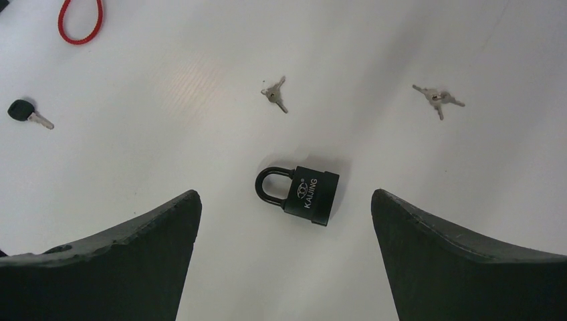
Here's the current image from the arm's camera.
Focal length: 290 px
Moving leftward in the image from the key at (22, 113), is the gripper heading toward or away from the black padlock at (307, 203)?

away from

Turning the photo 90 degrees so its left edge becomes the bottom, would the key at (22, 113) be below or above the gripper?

below

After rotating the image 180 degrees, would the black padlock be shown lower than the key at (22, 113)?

no

